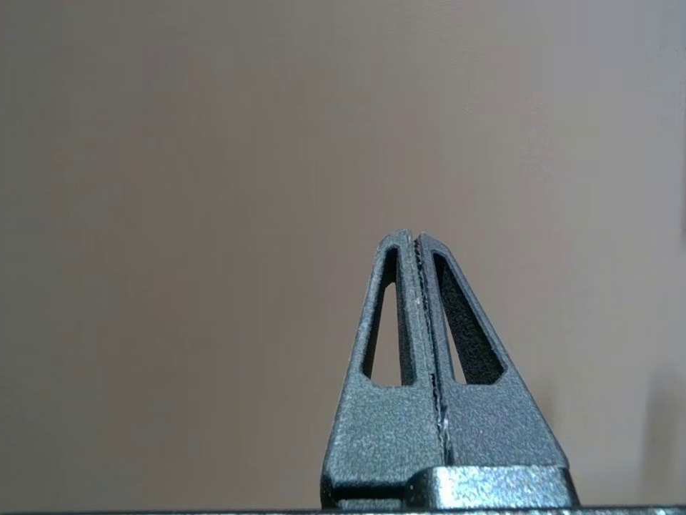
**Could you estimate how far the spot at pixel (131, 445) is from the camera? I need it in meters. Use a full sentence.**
Looking through the camera, the spot at pixel (131, 445) is about 0.548 metres away.

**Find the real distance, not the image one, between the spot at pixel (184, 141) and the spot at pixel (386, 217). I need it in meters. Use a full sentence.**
The direct distance between the spot at pixel (184, 141) and the spot at pixel (386, 217) works out to 0.169 metres.

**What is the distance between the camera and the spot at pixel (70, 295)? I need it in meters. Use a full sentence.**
In camera coordinates, the spot at pixel (70, 295) has a depth of 0.452 metres.

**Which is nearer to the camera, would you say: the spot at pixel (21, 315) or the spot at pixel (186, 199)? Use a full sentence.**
Looking at the spot at pixel (21, 315) and the spot at pixel (186, 199), the camera sits closer to the spot at pixel (186, 199).

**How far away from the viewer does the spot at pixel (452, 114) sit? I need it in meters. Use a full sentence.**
The spot at pixel (452, 114) appears at a camera distance of 0.338 metres.

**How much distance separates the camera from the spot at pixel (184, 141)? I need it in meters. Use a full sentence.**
From where the picture was taken, the spot at pixel (184, 141) is about 0.370 metres away.

